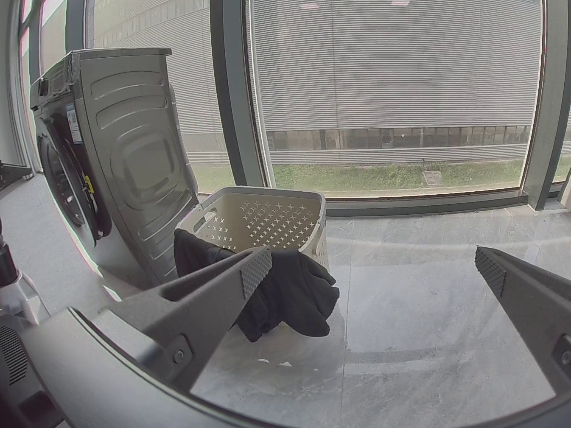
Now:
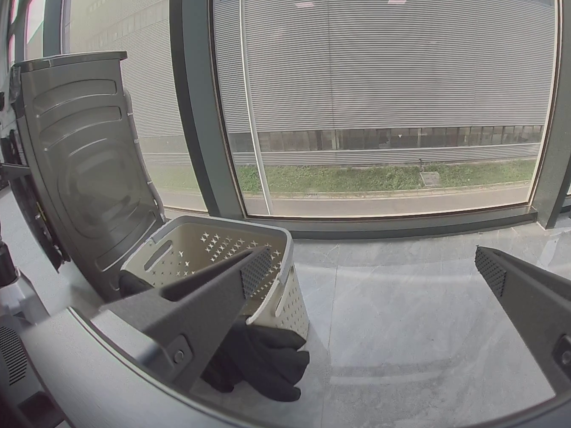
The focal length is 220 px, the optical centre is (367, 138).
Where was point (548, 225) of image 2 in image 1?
[537, 207]
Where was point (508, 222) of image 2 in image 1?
[501, 204]
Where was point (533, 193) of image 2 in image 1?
[524, 179]
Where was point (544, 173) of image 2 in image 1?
[532, 162]
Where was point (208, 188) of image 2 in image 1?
[241, 171]
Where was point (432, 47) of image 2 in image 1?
[433, 51]
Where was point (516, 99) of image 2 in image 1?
[506, 95]
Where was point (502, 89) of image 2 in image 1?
[493, 86]
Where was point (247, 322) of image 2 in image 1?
[299, 250]
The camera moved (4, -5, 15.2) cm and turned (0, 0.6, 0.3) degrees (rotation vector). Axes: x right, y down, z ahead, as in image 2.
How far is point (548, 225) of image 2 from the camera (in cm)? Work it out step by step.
In image 1: (537, 207)
Lens distortion: too large to triangulate
Depth by eye: about 81.0 cm
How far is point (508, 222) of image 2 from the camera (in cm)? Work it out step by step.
In image 1: (501, 204)
Lens distortion: too large to triangulate
Depth by eye: about 88.8 cm
